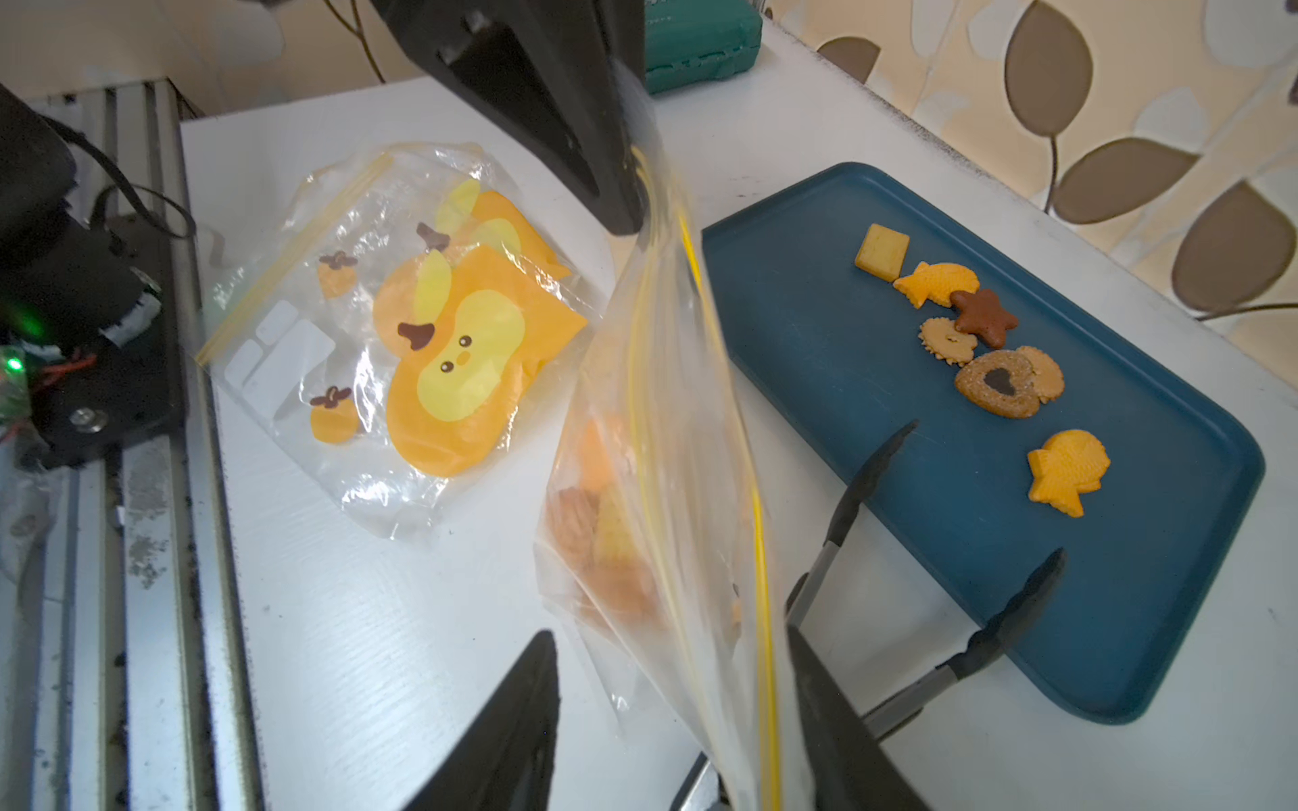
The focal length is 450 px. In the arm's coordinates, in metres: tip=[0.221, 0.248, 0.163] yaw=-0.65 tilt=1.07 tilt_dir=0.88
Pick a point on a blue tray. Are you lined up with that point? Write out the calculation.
Blue tray: pixel (822, 330)
Going straight down, the gripper lands at: (634, 700)
Gap right in the picture ≈ 0.134 m
Gap up in the picture ≈ 0.226 m
Picture right, in the arm's axes = (cos(yaw), sin(yaw)) = (cos(-0.65), sin(-0.65)) = (0.796, -0.605)
Picture up, in the arm's axes = (-sin(yaw), cos(yaw)) = (0.605, 0.796)
Move = gap right × picture right + gap up × picture up = 0.134 × (0.796, -0.605) + 0.226 × (0.605, 0.796) = (0.243, 0.099) m
Goal = tip + move = (0.221, 0.248) + (0.243, 0.099) = (0.464, 0.347) m
Distance to move = √(0.243² + 0.099²) = 0.262 m
Lined up (within 0.02 m)? 0.262 ≥ 0.02, so no
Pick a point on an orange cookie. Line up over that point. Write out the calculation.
Orange cookie: pixel (1070, 463)
Going straight down, the gripper lands at: (634, 700)
Gap right in the picture ≈ 0.272 m
Gap up in the picture ≈ 0.123 m
Picture right, in the arm's axes = (cos(yaw), sin(yaw)) = (cos(-0.65), sin(-0.65)) = (0.796, -0.605)
Picture up, in the arm's axes = (-sin(yaw), cos(yaw)) = (0.605, 0.796)
Move = gap right × picture right + gap up × picture up = 0.272 × (0.796, -0.605) + 0.123 × (0.605, 0.796) = (0.291, -0.067) m
Goal = tip + move = (0.221, 0.248) + (0.291, -0.067) = (0.512, 0.181) m
Distance to move = √(0.291² + (-0.067)²) = 0.299 m
Lined up to begin with (within 0.02 m)? 0.299 ≥ 0.02, so no
